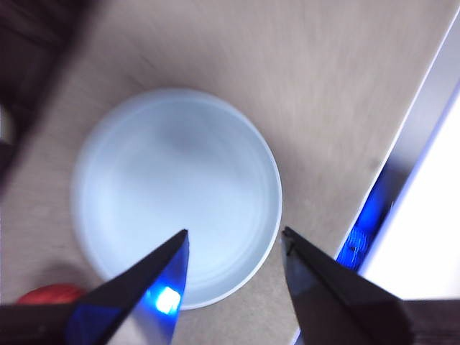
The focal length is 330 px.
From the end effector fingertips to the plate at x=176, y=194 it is 202 mm.
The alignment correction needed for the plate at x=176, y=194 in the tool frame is 58 mm left and 59 mm down.
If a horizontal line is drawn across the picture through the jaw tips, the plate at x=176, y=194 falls above it.
